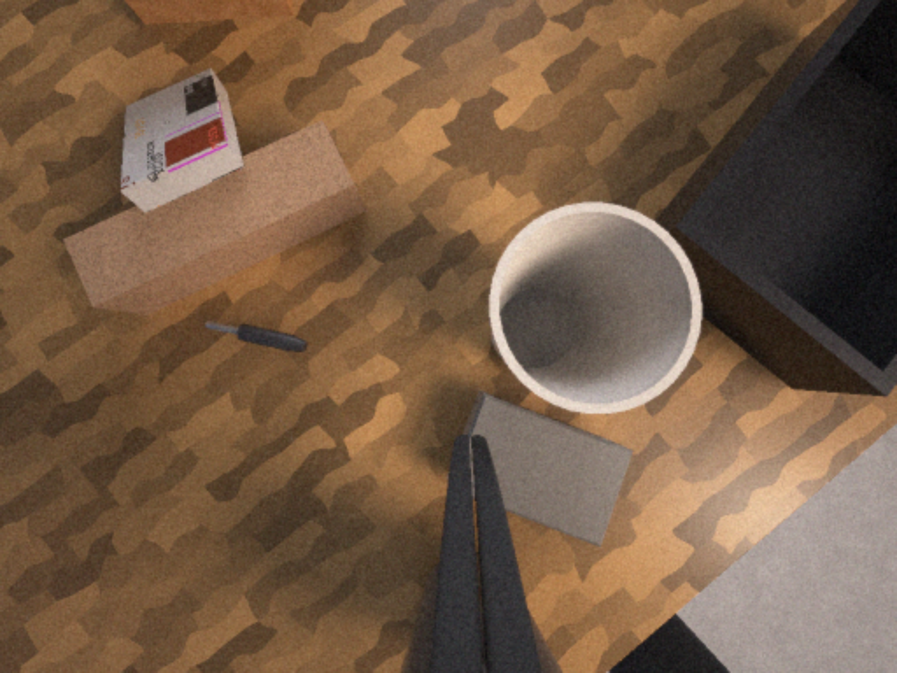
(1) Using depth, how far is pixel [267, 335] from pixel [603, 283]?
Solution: 6.2 in
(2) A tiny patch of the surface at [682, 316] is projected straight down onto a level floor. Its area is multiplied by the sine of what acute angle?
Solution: 8 degrees
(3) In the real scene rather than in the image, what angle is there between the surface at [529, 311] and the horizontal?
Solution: 0 degrees
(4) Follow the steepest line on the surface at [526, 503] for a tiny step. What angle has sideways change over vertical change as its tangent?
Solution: 89 degrees
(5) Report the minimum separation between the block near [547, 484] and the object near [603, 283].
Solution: 0.5 in
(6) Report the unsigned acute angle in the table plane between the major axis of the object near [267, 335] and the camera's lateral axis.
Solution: 13 degrees
